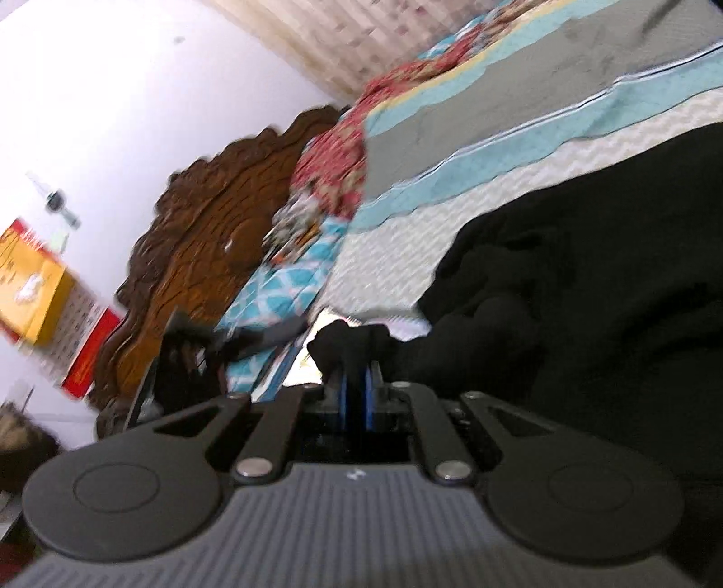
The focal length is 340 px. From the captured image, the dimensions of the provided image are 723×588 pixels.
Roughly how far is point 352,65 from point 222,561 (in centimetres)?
160.7

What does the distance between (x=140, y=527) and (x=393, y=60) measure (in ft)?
4.926

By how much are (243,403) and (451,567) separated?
0.064m

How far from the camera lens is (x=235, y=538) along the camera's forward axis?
0.039 metres

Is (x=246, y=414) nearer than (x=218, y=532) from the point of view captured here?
No

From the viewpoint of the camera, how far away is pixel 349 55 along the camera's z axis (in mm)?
1197

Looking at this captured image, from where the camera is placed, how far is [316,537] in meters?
0.042

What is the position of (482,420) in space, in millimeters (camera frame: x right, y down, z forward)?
(29, 29, 71)

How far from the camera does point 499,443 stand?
2.44 inches

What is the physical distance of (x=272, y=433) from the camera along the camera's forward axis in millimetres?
68

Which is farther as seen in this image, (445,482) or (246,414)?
(246,414)

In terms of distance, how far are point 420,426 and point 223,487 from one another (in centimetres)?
4.4

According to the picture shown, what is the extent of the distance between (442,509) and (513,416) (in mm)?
36

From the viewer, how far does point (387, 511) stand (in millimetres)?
47

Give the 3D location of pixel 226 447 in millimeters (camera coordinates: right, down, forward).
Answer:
(-30, 35, 67)

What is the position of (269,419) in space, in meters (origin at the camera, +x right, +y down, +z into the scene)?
(-0.021, 0.029, 0.074)

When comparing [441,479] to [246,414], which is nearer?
[441,479]

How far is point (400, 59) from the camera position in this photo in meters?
1.114

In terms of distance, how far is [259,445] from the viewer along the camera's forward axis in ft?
0.207

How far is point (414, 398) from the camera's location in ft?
0.280

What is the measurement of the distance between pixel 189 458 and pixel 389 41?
146.2cm
